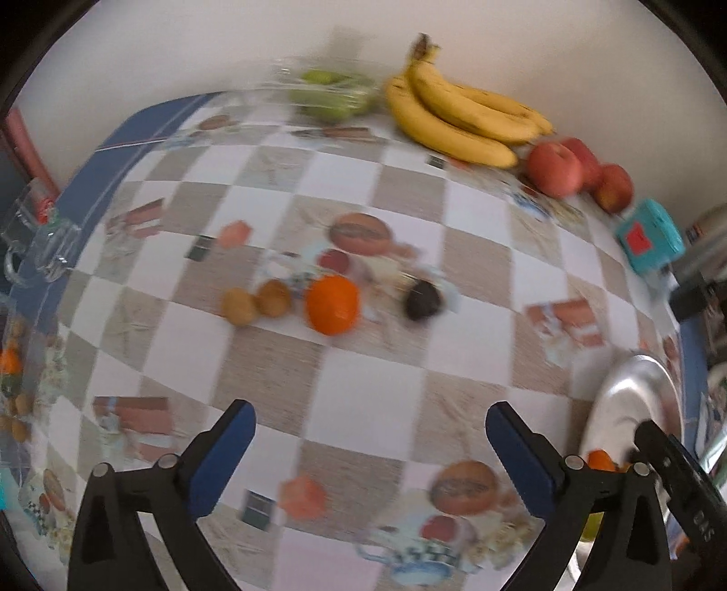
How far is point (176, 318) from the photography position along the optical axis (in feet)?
0.58

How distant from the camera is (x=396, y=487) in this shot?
152 millimetres

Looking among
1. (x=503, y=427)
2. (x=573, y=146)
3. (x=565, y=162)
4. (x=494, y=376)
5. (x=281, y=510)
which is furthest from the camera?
(x=573, y=146)

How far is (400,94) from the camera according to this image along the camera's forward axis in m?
0.23

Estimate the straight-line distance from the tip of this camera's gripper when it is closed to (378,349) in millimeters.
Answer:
56

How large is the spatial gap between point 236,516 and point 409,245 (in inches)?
9.27

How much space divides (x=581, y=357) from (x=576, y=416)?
54 millimetres

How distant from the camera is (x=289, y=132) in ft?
0.85

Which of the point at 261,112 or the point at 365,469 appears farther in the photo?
the point at 261,112

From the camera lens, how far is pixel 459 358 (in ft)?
0.61

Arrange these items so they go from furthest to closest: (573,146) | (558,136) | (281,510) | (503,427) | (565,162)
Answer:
(558,136) > (573,146) > (565,162) > (281,510) > (503,427)

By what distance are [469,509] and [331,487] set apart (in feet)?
0.31

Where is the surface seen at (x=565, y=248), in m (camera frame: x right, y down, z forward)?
(0.208, -0.076, 0.236)

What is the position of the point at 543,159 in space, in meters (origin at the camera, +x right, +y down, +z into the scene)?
(0.199, -0.183, 0.233)

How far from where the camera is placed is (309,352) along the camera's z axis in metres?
0.18

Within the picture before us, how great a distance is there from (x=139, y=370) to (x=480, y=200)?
0.34 meters

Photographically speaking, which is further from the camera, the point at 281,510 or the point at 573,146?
the point at 573,146

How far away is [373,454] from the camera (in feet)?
0.52

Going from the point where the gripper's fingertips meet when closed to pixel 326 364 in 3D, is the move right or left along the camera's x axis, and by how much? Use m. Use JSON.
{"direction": "left", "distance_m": 0.026}

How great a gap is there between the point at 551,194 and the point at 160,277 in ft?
1.37

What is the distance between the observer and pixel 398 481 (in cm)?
15.4

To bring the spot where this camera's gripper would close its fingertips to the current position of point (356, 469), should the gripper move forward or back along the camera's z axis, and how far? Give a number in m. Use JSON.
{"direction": "forward", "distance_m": 0.024}

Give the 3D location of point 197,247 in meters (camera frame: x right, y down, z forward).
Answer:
(-0.145, -0.061, 0.199)

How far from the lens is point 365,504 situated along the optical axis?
0.15 metres

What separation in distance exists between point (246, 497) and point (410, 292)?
17.2 centimetres

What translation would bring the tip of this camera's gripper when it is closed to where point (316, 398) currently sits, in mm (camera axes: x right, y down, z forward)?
(-32, 14, 38)

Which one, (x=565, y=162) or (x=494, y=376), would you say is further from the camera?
(x=565, y=162)
